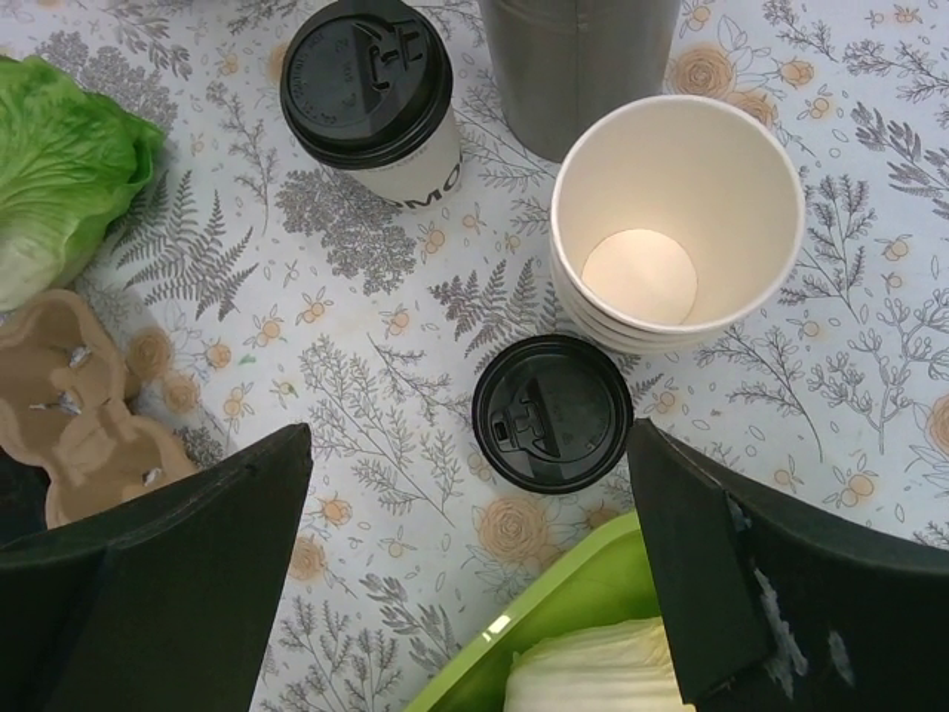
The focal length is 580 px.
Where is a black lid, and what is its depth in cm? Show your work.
Pixel: (552, 404)
Endpoints: (473, 414), (632, 414)
Size in pixels = 632 - 473 = 159 px
True size ≈ 9.2 cm
Distance from the camera = focal length × true size / size in pixels = 580 × 9.2 / 159 = 33.6 cm
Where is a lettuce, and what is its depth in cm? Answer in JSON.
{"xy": [77, 156], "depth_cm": 36.7}
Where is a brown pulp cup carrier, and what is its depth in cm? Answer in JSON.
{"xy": [67, 384], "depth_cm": 43.0}
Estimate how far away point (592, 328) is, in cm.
25.4
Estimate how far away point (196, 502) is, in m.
0.093
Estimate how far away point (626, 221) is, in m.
0.299
